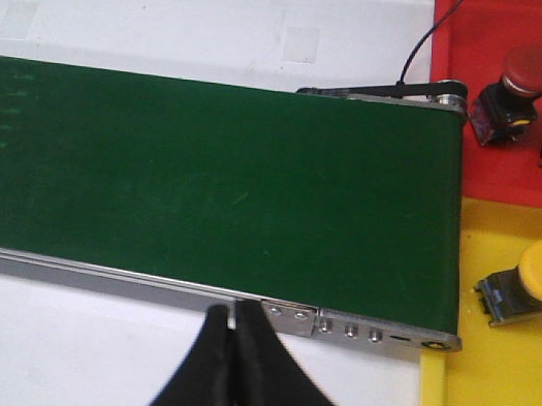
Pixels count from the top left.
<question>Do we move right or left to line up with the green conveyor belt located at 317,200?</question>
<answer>The answer is right.</answer>
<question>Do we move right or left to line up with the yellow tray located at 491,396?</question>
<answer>The answer is right.</answer>
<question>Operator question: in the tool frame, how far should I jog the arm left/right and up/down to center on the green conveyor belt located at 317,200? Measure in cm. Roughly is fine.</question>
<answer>The gripper should go 5 cm right and 4 cm down.</answer>
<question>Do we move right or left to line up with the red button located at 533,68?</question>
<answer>The answer is right.</answer>
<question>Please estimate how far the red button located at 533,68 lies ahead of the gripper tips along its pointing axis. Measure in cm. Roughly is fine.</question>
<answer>The red button located at 533,68: 26 cm.</answer>
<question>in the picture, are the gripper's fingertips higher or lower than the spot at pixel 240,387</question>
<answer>In the picture, the gripper's fingertips appear higher than the spot at pixel 240,387.</answer>
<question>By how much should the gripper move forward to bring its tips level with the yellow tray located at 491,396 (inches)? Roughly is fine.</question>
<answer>Around 7 in to go.</answer>
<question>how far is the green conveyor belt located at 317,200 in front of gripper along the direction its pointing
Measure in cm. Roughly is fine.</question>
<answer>20 cm in the pointing direction.</answer>
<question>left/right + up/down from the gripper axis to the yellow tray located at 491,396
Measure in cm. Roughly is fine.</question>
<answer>To center the yellow tray located at 491,396 on the tool axis, the gripper moves 16 cm right and 16 cm down.</answer>
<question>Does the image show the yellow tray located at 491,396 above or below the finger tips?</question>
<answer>In the image, the yellow tray located at 491,396 is below the finger tips.</answer>
